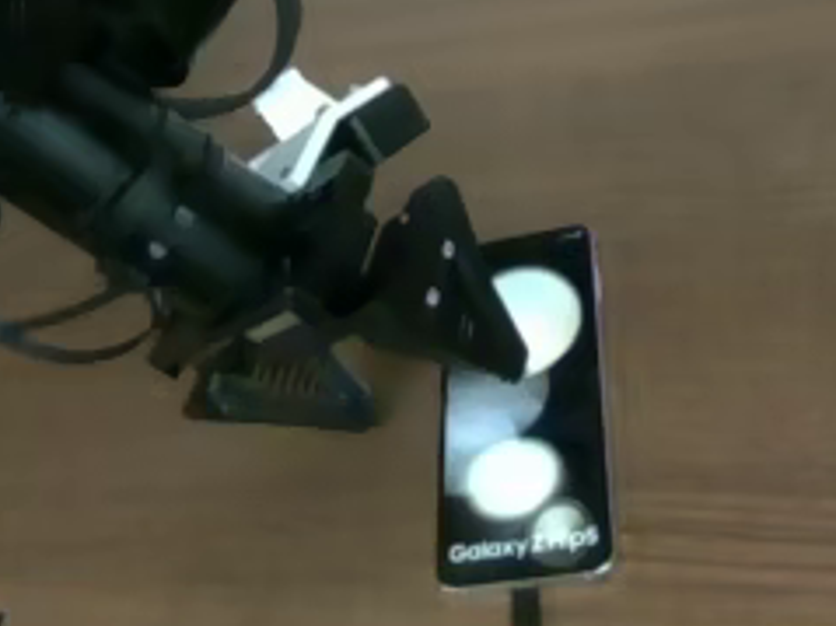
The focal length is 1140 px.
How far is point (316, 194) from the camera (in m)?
0.403
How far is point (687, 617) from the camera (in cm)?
41.3
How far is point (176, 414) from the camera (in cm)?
53.5
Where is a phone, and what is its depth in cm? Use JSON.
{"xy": [522, 529], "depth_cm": 44.5}
